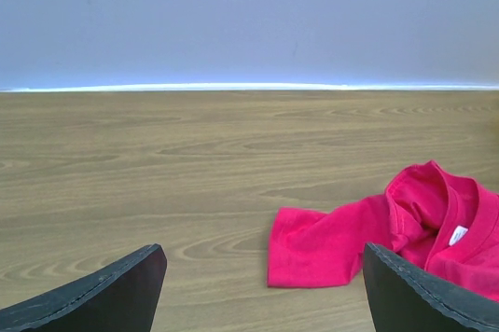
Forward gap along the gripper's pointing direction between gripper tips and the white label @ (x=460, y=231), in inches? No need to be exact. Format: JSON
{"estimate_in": 6}
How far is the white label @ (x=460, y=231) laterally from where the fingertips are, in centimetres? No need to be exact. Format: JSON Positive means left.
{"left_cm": -21}
